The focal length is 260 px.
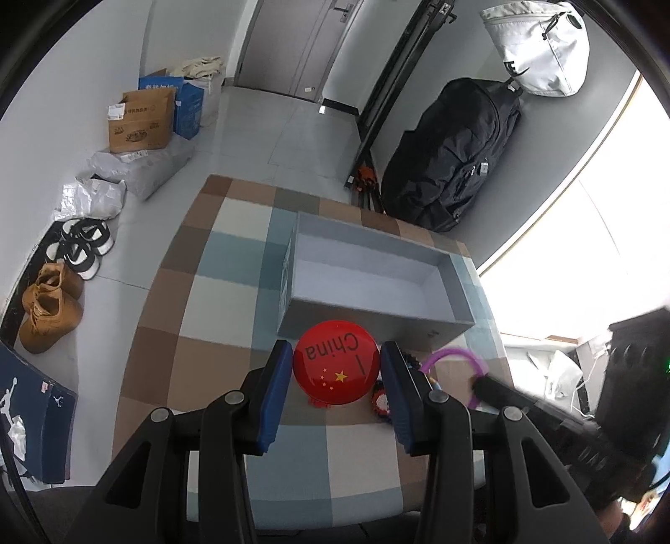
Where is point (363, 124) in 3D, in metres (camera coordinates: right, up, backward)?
(0.245, 1.350, -1.846)

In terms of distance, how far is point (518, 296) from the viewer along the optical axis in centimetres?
61.0

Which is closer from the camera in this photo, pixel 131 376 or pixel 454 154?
pixel 131 376

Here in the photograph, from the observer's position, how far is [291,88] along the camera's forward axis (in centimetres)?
184.2

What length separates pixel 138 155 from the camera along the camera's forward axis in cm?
67.6

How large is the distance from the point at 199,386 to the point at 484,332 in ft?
1.153

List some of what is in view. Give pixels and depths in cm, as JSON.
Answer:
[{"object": "cardboard box", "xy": [140, 121], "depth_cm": 60.4}, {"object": "grey open box", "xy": [377, 285], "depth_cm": 29.6}, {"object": "black bag", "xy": [457, 155], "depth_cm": 44.2}, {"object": "red round badge", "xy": [337, 368], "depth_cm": 10.8}]

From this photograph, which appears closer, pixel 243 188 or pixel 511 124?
pixel 243 188

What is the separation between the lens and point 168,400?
15.1cm

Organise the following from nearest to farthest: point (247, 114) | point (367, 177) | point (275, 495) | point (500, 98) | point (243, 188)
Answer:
point (275, 495), point (243, 188), point (500, 98), point (367, 177), point (247, 114)

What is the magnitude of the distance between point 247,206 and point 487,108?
489 millimetres

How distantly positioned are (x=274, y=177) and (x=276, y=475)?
1128 mm

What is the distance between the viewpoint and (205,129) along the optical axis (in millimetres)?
1139

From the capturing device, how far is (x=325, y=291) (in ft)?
0.873

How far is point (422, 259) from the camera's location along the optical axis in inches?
11.32

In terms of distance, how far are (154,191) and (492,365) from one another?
112.3cm

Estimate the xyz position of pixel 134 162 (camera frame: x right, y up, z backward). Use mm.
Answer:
(-738, 454, -659)

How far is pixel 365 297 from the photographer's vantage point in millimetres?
280
